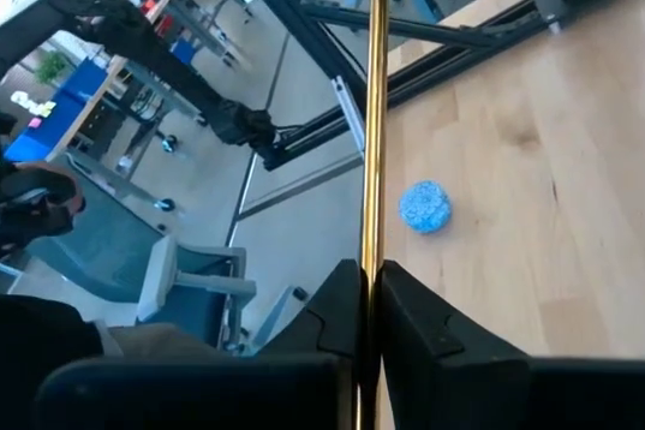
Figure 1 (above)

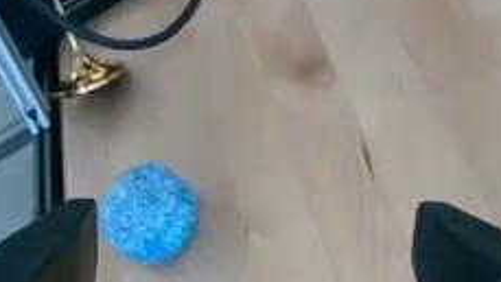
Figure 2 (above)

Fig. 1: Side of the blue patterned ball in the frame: right.
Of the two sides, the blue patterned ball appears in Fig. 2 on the left.
